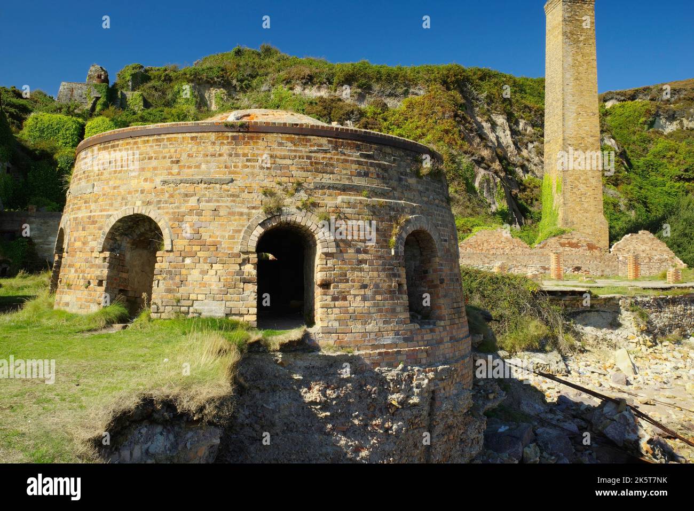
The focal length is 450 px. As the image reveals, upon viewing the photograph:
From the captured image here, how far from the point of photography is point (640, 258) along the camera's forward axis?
24688 mm

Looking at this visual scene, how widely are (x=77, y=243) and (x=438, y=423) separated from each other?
7442mm

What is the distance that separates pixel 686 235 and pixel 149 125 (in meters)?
34.7

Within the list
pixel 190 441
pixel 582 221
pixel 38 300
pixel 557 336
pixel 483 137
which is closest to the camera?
pixel 190 441

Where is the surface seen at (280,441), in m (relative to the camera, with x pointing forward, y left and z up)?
(6.77, 1.00, -2.79)

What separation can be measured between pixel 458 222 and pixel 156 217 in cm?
1938

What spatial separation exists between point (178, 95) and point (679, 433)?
3623 centimetres

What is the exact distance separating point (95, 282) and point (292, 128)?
442cm

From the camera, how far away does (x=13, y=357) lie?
5969mm

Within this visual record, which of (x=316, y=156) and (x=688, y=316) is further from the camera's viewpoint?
(x=688, y=316)

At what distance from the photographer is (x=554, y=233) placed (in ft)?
85.0

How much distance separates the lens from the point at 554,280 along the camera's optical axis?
23047 millimetres

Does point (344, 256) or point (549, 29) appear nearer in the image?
point (344, 256)

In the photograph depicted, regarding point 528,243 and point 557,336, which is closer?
point 557,336

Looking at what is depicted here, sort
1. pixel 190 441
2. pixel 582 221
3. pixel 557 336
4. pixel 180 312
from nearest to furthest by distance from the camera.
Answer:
1. pixel 190 441
2. pixel 180 312
3. pixel 557 336
4. pixel 582 221

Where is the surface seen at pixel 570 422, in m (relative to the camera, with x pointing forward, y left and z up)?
(12.16, -6.03, -4.49)

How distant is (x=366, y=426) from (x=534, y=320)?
11.8m

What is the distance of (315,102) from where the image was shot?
3231 centimetres

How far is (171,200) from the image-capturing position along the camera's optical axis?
7.53m

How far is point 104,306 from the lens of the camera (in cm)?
788

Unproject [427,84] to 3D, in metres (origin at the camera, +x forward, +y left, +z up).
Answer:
(33.16, -5.94, 12.55)

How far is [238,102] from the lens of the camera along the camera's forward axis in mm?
34469

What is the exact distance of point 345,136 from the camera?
7.95m
